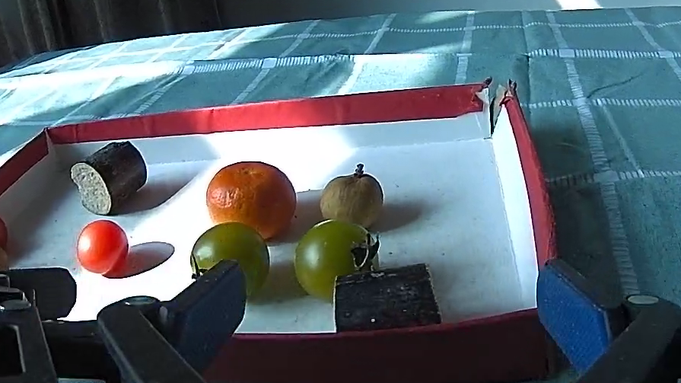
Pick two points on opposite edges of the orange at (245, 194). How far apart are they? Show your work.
True span ≈ 4.4 cm
Edge pixels: (209, 183), (294, 210)
Span in the image = √((294 − 209)² + (210 − 183)²) = 89 px
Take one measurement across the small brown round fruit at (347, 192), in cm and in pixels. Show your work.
True span ≈ 2.8 cm
Edge pixels: (325, 188), (382, 199)
Span in the image = √((382 − 325)² + (199 − 188)²) = 58 px
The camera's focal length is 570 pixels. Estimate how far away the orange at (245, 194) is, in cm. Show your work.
Depth = focal length × true span / span in the image = 570 × 4.4 / 89 = 28.2 cm
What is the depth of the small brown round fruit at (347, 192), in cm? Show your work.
Depth = focal length × true span / span in the image = 570 × 2.8 / 58 = 27.5 cm
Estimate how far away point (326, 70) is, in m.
0.490
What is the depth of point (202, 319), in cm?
9.8
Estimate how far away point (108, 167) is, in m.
0.296
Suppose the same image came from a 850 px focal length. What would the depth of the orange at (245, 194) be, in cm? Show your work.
Depth = focal length × true span / span in the image = 850 × 4.4 / 89 = 42.0 cm
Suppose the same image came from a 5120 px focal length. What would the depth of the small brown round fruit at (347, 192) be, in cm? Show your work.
Depth = focal length × true span / span in the image = 5120 × 2.8 / 58 = 247.2 cm
